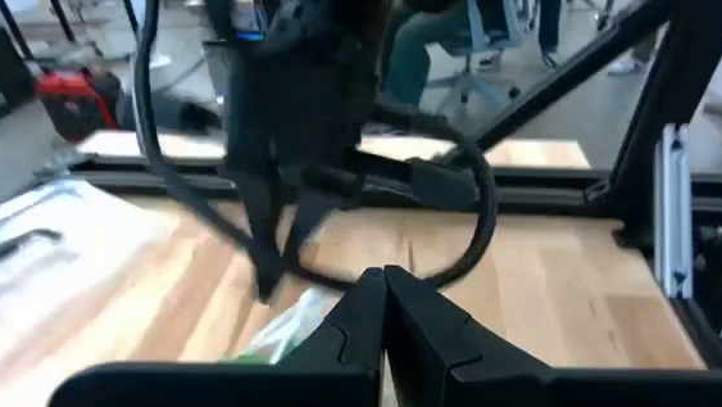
Estimate the camera's range to point (0, 84). About 2.798 meters.
Depth to point (71, 349), please. About 0.342 meters.
Depth difference? point (112, 114) vs. point (682, 197). About 1.880 meters.
am i right that point (561, 75) is further from camera than point (35, 95)
Reply YES or NO. NO.
In this picture, how far from the camera is point (1, 252)? About 0.419 meters.
Let me check the distance from point (71, 349) to point (682, 197). About 0.557 meters.
